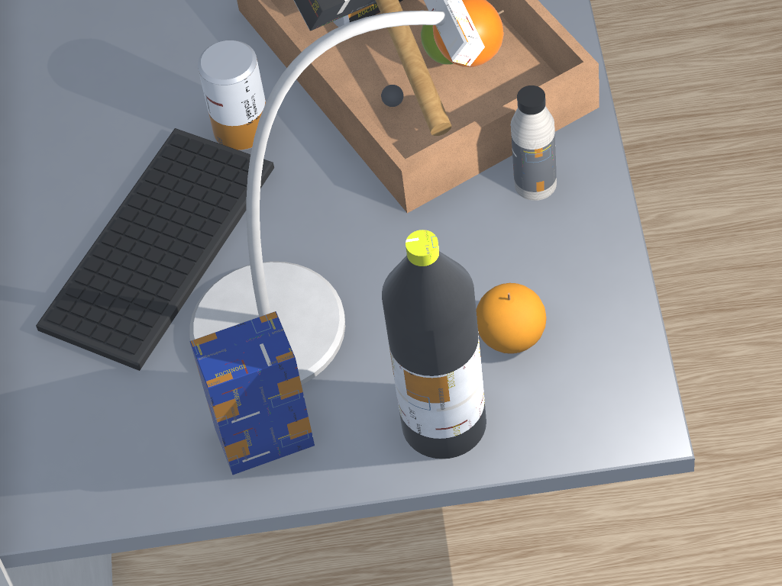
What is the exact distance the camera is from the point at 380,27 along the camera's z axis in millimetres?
1977

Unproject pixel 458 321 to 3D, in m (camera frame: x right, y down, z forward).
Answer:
(0.063, 0.027, 2.006)

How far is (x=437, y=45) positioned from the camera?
7.916ft

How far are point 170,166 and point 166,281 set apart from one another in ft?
0.53

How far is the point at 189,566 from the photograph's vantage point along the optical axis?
289.4cm

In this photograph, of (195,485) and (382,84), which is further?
(382,84)

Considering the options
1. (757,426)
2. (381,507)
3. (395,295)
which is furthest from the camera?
(757,426)

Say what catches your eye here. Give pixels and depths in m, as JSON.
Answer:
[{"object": "can", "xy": [232, 92], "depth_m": 2.363}, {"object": "box", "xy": [253, 392], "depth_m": 2.097}]

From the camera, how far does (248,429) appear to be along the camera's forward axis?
214.4 cm

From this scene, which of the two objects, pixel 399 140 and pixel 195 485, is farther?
pixel 399 140

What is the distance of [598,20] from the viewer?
3403mm

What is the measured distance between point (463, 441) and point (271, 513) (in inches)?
8.18

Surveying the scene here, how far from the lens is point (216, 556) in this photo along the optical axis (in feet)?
9.51

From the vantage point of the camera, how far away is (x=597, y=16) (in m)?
3.41

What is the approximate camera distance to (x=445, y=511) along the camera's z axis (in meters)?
2.91

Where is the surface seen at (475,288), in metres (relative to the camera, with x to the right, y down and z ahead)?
(0.091, -0.005, 2.309)

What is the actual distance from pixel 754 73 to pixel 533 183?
3.511ft

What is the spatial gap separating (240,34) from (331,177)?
0.25 m
